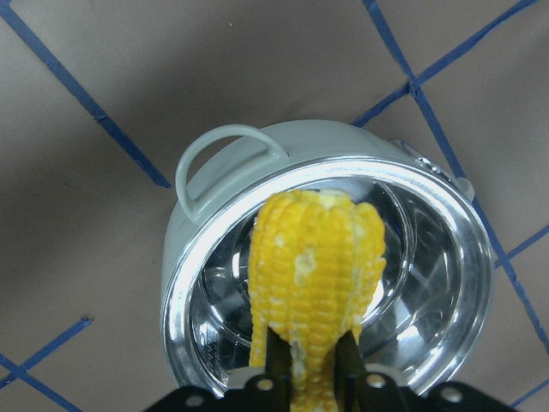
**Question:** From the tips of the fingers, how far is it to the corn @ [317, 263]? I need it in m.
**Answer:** 0.05 metres

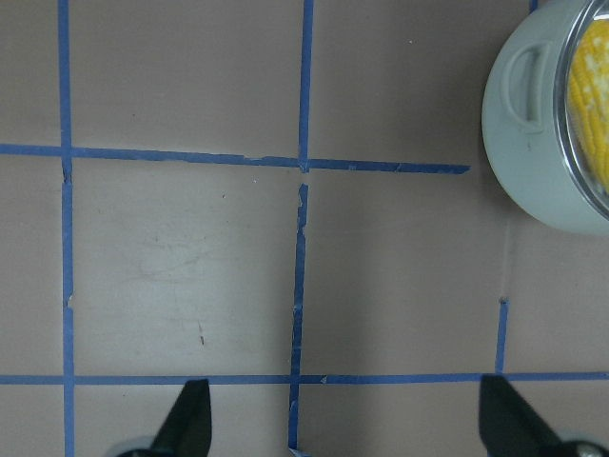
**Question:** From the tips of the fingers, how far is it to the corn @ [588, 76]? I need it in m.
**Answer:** 0.39 metres

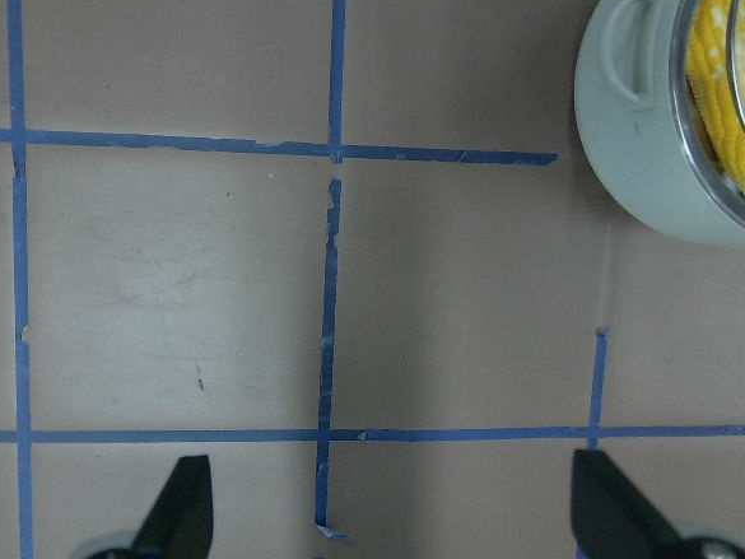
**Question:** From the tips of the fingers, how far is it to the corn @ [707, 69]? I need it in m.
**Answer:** 0.39 metres

